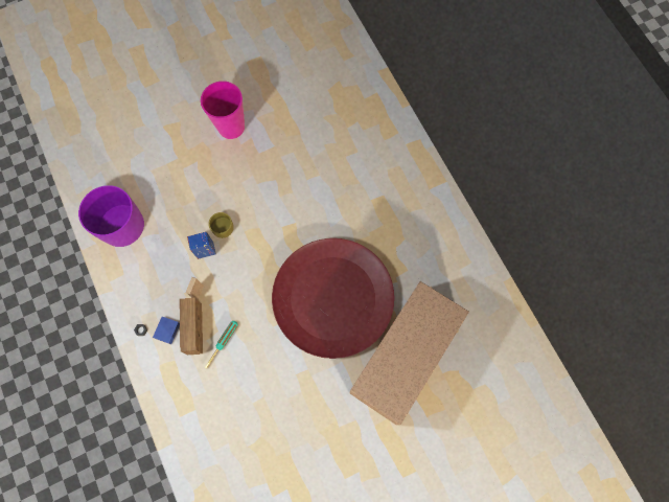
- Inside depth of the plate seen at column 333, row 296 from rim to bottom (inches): 0.5
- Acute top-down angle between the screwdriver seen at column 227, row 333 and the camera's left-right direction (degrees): 59
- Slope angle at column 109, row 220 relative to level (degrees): 1
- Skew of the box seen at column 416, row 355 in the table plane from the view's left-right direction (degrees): 57
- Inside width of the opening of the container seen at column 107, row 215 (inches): 3.5
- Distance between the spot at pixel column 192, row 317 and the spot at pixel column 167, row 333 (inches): 2.6
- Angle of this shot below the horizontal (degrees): 74
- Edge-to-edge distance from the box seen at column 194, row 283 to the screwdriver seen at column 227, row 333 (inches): 2.9
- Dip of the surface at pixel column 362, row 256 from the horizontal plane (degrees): 22
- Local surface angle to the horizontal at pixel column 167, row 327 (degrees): 1
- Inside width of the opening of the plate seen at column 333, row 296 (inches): 8.4
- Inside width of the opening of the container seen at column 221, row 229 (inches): 1.5
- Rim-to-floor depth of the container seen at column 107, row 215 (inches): 3.1
